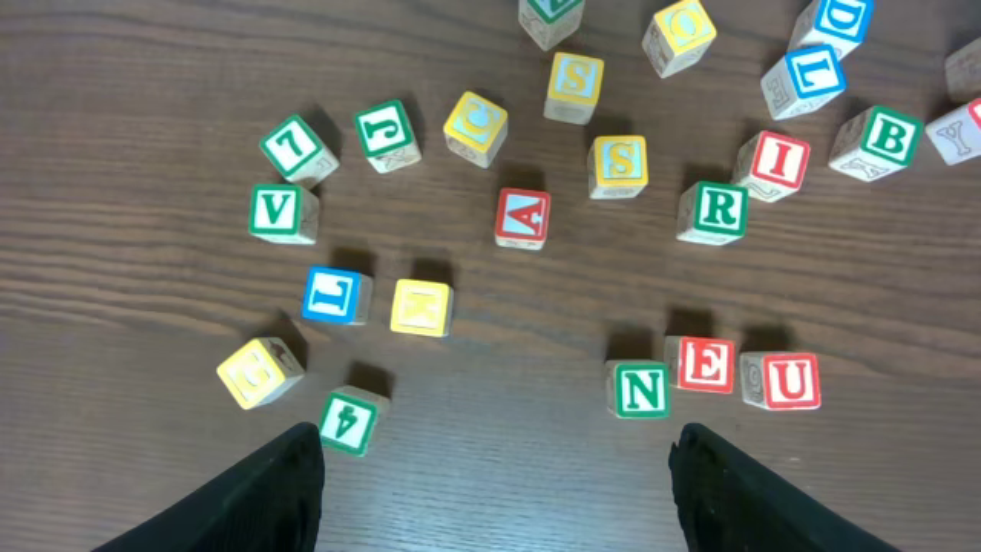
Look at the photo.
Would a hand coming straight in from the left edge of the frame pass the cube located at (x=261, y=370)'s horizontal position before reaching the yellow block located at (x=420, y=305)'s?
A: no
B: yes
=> B: yes
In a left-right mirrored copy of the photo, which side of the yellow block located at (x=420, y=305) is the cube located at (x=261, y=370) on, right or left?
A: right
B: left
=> A: right
